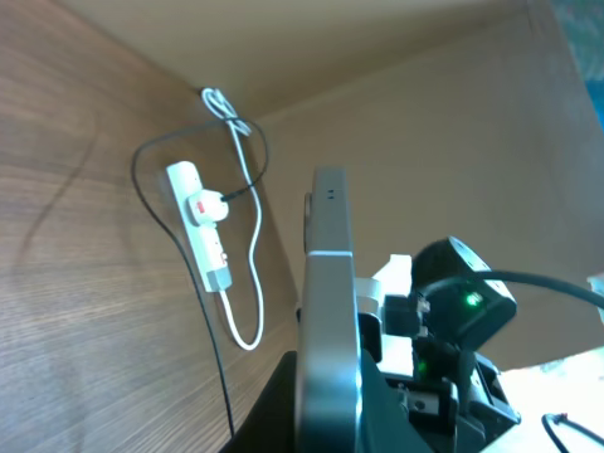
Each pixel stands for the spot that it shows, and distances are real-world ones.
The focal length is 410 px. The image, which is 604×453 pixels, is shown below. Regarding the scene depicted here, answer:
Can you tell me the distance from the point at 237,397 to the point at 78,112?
0.43 meters

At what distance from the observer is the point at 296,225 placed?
102.0 centimetres

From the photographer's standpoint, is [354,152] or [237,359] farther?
[354,152]

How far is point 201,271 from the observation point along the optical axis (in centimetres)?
61.9

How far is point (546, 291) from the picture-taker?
867 mm

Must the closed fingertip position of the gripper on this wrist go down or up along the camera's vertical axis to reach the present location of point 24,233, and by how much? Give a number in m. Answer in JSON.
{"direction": "up", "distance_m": 0.028}

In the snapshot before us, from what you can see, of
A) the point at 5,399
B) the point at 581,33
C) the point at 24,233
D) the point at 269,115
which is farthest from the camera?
the point at 581,33

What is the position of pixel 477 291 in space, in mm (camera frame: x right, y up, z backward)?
(114, -42, -258)

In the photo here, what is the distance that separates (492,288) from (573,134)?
0.79 meters

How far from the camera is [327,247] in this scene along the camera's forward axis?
92 millimetres

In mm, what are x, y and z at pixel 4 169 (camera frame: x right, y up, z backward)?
(-261, 50, -372)

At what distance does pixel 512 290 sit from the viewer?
886mm

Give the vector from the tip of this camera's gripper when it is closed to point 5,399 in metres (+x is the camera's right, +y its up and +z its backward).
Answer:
(-0.221, -0.093, -0.214)

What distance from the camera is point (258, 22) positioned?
68.4cm

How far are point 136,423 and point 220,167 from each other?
51.5cm

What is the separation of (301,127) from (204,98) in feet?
0.86

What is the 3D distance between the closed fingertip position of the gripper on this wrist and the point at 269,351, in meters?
0.69

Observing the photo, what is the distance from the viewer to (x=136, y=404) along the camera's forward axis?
1.384 ft

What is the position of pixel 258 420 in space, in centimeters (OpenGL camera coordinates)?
(-0.7, -3.0, -6.2)

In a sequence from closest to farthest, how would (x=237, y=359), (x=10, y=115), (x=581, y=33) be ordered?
(x=10, y=115), (x=237, y=359), (x=581, y=33)

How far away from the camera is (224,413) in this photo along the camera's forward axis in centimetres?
55.9

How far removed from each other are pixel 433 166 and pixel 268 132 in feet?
1.36

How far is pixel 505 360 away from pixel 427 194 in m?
0.42

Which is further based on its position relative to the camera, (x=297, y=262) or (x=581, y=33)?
(x=581, y=33)

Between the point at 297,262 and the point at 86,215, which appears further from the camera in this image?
the point at 297,262

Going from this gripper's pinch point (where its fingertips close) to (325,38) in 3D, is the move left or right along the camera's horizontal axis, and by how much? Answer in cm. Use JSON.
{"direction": "right", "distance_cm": 4.1}

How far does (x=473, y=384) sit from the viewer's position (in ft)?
0.96
